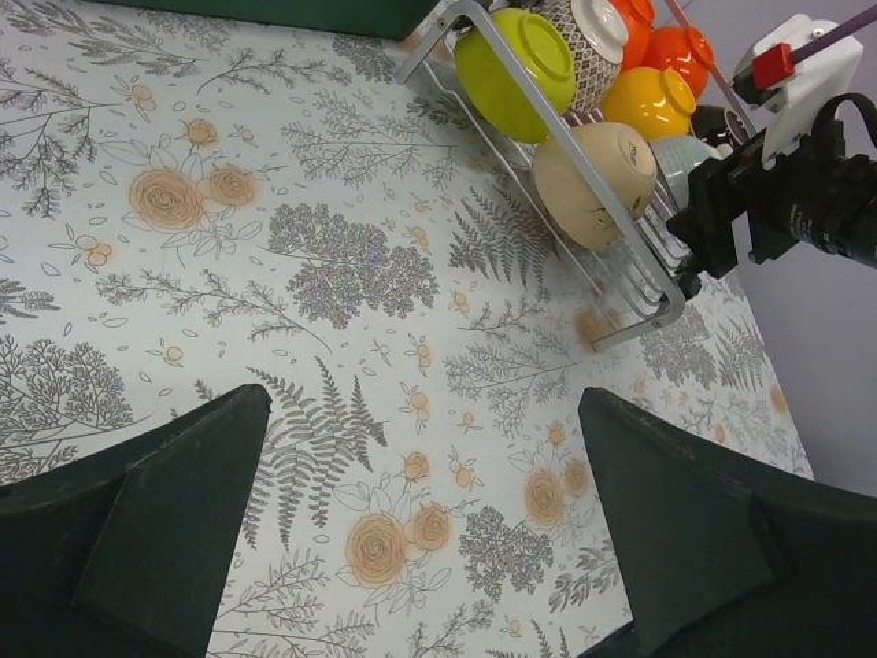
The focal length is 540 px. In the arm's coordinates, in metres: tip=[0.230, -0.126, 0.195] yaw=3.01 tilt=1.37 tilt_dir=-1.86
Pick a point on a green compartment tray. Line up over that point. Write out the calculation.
Green compartment tray: pixel (358, 21)
Spot straight below the gripper: (228, 484)
Offset right in the picture ≈ 0.034 m
Offset up in the picture ≈ 0.356 m
Picture right, in the arm's axes = (cos(yaw), sin(yaw)) = (cos(3.01), sin(3.01)) = (-0.991, 0.131)
Picture up, in the arm's axes = (-sin(yaw), cos(yaw)) = (-0.131, -0.991)
Move = offset right * picture right + offset up * picture up = 0.034 * (-0.991, 0.131) + 0.356 * (-0.131, -0.991) = (-0.080, -0.348) m
Target = tip + move = (0.230, -0.126) + (-0.080, -0.348) = (0.150, -0.474) m
Length of the move = sqrt((-0.080)^2 + (-0.348)^2) = 0.357 m
Lined up already (within 0.02 m)? 0.357 >= 0.02, so no
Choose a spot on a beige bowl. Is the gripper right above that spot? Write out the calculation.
Beige bowl: pixel (617, 150)
Spot straight below the gripper: (228, 484)
Offset right in the picture ≈ 0.219 m
Offset up in the picture ≈ 0.257 m
Picture right, in the arm's axes = (cos(yaw), sin(yaw)) = (cos(3.01), sin(3.01)) = (-0.991, 0.131)
Picture up, in the arm's axes = (-sin(yaw), cos(yaw)) = (-0.131, -0.991)
Move = offset right * picture right + offset up * picture up = 0.219 * (-0.991, 0.131) + 0.257 * (-0.131, -0.991) = (-0.251, -0.226) m
Target = tip + move = (0.230, -0.126) + (-0.251, -0.226) = (-0.021, -0.352) m
Length of the move = sqrt((-0.251)^2 + (-0.226)^2) = 0.338 m
Lined up (within 0.02 m)? 0.338 >= 0.02, so no
